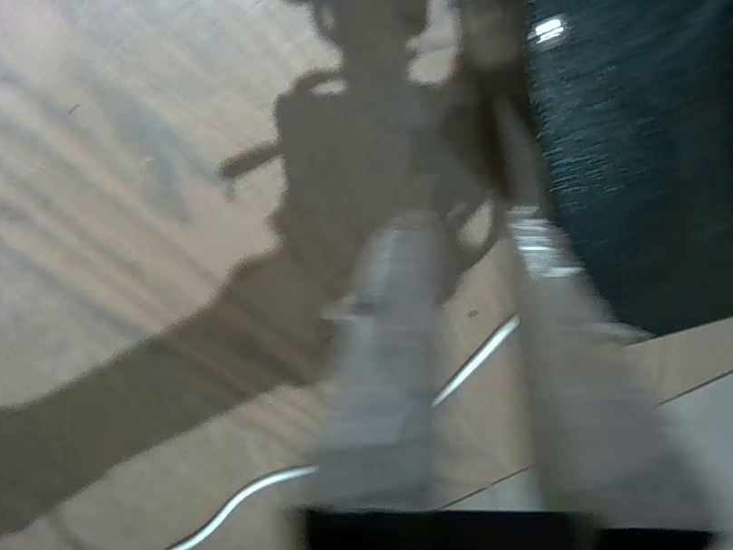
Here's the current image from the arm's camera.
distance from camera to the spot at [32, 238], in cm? Looks like 35.1 cm.
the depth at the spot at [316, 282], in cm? Depth: 38.4 cm.
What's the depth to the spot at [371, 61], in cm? Somewhere near 30.4 cm.
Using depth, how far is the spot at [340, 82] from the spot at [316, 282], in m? I get 0.132 m.
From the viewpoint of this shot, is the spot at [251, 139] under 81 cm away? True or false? True.
